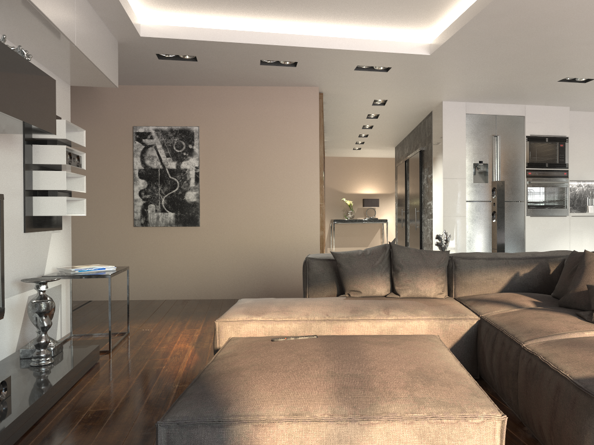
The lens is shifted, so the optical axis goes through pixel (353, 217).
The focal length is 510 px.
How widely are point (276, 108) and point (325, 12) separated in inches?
74.7

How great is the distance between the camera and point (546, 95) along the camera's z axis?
257 inches

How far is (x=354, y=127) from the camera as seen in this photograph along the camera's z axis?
29.1ft

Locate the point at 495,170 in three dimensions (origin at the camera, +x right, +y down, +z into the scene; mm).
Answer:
(1954, -652, 7020)

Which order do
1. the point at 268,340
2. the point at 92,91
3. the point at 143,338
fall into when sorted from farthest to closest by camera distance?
the point at 92,91
the point at 143,338
the point at 268,340

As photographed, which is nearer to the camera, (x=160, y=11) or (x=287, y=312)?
(x=287, y=312)

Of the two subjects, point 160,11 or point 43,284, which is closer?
point 43,284

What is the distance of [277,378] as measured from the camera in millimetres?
1756

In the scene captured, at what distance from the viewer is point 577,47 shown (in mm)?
4645

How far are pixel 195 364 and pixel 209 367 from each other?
1.50 m

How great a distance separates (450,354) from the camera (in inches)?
86.2

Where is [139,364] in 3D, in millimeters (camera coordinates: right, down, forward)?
(-1417, 974, 3383)

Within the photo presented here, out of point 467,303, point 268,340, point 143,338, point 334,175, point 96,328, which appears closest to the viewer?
point 268,340

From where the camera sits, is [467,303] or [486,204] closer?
[467,303]

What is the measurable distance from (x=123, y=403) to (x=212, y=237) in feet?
11.2

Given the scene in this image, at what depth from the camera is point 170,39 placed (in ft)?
14.4

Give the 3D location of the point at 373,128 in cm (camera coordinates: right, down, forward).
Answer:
(36, -156, 900)

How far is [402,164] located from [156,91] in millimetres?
5270

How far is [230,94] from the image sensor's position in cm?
598

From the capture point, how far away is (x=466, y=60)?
502 cm

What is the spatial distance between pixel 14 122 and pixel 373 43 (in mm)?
3089

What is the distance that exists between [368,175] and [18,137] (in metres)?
10.5

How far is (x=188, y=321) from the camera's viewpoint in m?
4.75
